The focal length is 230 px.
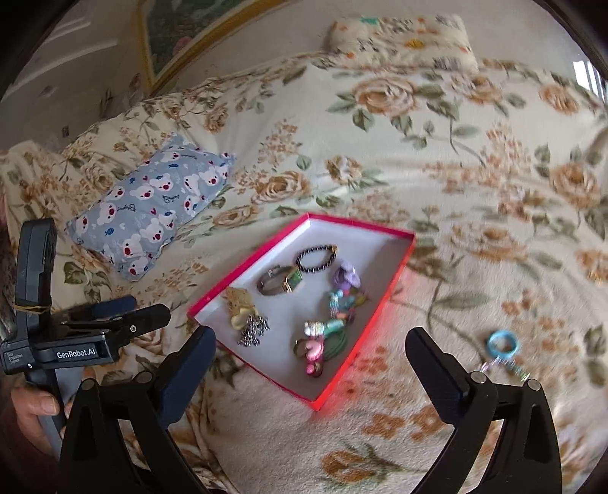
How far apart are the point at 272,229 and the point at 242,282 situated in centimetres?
18.3

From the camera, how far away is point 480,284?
0.818ft

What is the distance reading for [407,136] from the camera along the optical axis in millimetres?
495

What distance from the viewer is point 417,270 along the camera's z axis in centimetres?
31.4

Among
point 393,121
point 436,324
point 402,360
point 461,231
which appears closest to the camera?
point 402,360

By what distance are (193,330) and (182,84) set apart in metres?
1.474

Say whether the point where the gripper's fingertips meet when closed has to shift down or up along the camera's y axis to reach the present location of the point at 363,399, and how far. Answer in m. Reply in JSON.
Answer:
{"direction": "down", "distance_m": 0.089}

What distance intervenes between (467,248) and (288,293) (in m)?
0.288

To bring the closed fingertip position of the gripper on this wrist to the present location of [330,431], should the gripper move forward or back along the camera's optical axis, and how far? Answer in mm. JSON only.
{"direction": "forward", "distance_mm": 31}

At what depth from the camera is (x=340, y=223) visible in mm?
418

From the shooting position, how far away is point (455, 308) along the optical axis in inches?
9.38

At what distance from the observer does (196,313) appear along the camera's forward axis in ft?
0.973

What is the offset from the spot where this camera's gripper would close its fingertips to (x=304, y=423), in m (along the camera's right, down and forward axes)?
(-0.005, 0.110, 0.045)

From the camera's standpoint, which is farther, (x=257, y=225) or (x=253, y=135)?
(x=253, y=135)

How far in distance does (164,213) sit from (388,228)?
23.34 inches

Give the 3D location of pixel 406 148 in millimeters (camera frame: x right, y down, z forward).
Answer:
(247, -282, 505)

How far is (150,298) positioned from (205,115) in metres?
0.761

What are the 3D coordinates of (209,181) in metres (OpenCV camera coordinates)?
(-0.334, -0.267, 0.713)

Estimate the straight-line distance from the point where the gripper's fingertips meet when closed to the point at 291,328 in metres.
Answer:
0.153

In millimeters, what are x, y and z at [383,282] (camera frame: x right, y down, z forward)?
(101, 29, 303)

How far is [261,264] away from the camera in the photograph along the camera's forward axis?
382mm

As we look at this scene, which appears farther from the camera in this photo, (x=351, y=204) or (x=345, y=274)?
(x=351, y=204)

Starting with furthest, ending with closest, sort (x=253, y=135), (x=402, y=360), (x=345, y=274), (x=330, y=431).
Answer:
(x=253, y=135), (x=345, y=274), (x=402, y=360), (x=330, y=431)

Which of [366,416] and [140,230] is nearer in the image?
[366,416]

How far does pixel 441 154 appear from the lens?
1.536 ft

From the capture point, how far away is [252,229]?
0.528 metres

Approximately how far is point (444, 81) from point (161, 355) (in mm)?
859
